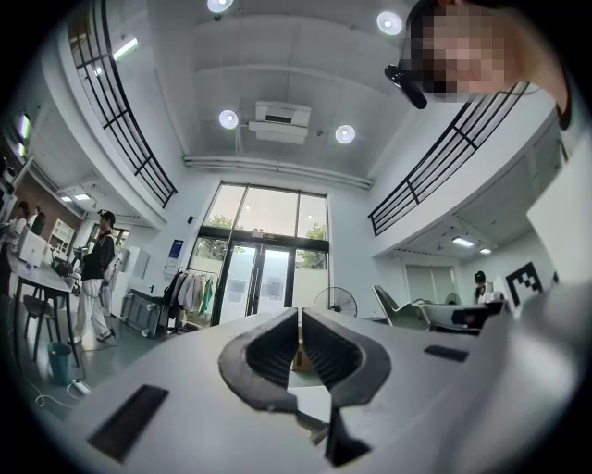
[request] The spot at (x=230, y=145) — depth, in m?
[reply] 4.16
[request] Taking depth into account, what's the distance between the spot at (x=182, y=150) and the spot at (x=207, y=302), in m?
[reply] 4.60
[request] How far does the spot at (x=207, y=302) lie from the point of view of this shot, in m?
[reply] 2.32
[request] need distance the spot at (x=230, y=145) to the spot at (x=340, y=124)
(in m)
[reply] 3.77
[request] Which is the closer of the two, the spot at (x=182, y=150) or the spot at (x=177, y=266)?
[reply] spot at (x=177, y=266)
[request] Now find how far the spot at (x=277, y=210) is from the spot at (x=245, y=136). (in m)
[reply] 2.84
